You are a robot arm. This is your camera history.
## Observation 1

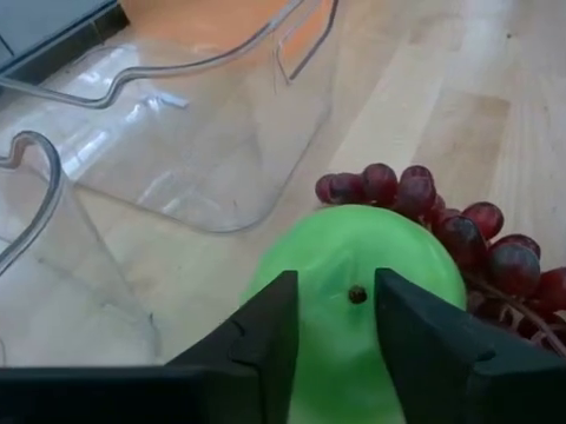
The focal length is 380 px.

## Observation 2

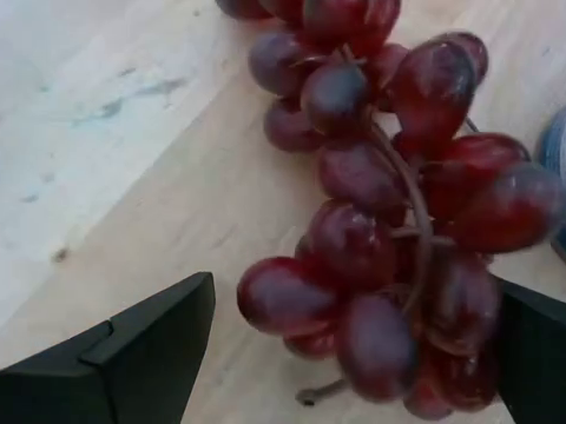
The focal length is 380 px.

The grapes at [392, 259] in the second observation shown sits 9 centimeters from the camera.
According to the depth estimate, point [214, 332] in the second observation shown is 13 centimeters from the camera.
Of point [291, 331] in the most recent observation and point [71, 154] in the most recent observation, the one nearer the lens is point [291, 331] in the most recent observation.
